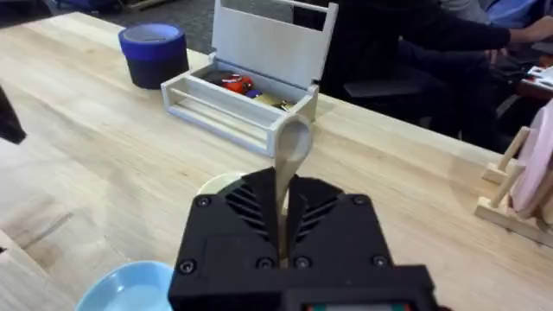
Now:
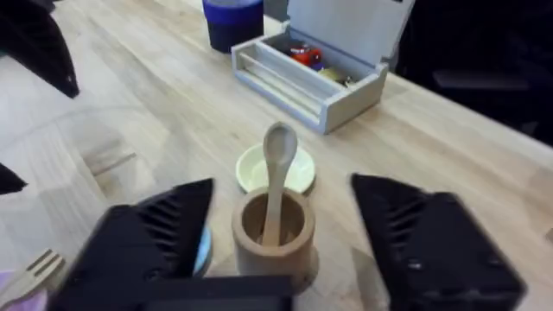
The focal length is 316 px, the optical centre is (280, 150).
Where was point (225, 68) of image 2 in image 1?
[155, 105]
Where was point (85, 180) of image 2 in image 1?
[13, 257]
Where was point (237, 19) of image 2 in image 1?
[160, 54]
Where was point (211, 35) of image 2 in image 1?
[132, 73]
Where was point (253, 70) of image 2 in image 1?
[187, 104]
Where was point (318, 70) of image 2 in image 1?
[253, 97]
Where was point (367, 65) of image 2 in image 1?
[299, 88]
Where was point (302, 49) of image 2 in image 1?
[234, 79]
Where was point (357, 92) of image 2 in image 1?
[296, 113]
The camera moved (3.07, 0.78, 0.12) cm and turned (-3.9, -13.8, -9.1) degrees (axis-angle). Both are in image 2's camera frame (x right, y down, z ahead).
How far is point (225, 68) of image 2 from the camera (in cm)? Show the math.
In image 1: (155, 105)
Lens distortion: small
Corrected for the turn = (155, 105) rotated by (3.9, 13.8, 9.1) degrees = (245, 74)
Shift in x = 245 - 225 = 20 px
Pixels from centre = 245 - 280 = -35 px
Depth = (focal length × move right - pixels from centre × move ahead) / shift = (316 × 3.07 - (-35) × 0.12) / 20 = (970.12 - (-4.2)) / 20 = 974.32 / 20 = 48.7 cm
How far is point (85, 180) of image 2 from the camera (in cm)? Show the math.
In image 1: (13, 257)
Lens distortion: small
Corrected for the turn = (13, 257) rotated by (3.9, 13.8, 9.1) degrees = (117, 189)
Shift in x = 117 - 85 = 32 px
Pixels from centre = 117 - 280 = -163 px
Depth = (focal length × move right - pixels from centre × move ahead) / shift = (316 × 3.07 - (-163) × 0.12) / 32 = (970.12 - (-19.56)) / 32 = 989.68 / 32 = 30.9 cm
